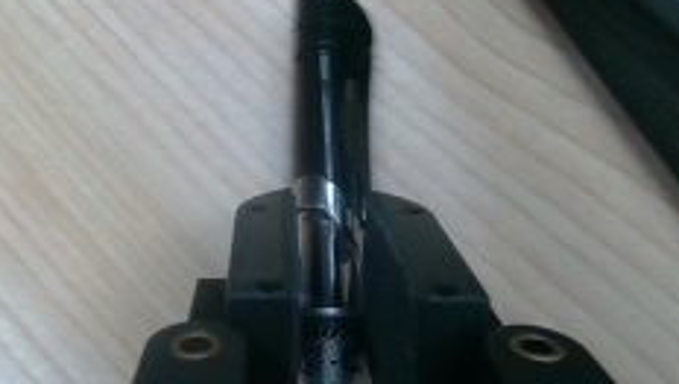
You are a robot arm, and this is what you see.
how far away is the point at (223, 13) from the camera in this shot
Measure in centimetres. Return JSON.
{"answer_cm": 13.5}
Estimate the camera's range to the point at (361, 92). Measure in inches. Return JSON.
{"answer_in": 4.5}
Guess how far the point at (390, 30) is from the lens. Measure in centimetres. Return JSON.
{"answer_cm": 14.0}
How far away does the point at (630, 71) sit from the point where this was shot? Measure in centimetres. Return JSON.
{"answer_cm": 13.9}
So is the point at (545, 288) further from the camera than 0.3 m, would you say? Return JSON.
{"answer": false}
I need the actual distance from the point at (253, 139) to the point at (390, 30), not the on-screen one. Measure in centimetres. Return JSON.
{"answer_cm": 4.0}
